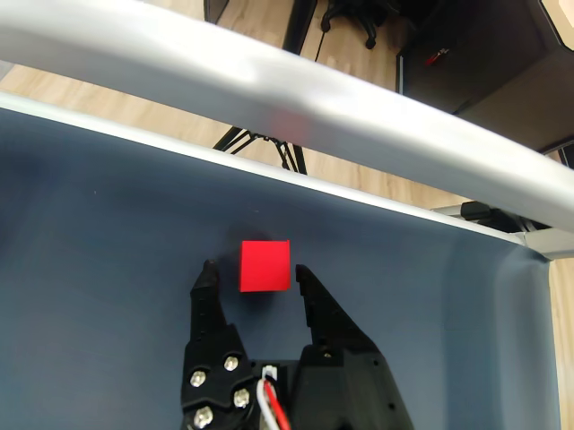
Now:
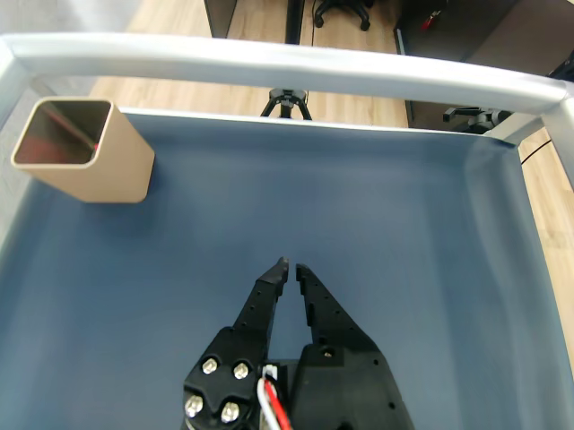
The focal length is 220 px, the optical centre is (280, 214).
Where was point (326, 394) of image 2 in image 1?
on the gripper
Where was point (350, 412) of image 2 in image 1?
on the gripper
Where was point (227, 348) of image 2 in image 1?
on the gripper
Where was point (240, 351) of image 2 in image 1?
on the gripper
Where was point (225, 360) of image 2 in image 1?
on the gripper
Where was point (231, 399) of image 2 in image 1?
on the gripper
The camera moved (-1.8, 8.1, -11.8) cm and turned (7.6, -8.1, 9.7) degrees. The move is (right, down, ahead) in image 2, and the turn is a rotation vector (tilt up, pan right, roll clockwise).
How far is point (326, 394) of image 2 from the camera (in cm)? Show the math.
In image 1: it moves with the camera, so can't triangulate
Depth: about 6.9 cm
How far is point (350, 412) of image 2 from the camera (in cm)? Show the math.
In image 1: it moves with the camera, so can't triangulate
Depth: about 6.5 cm
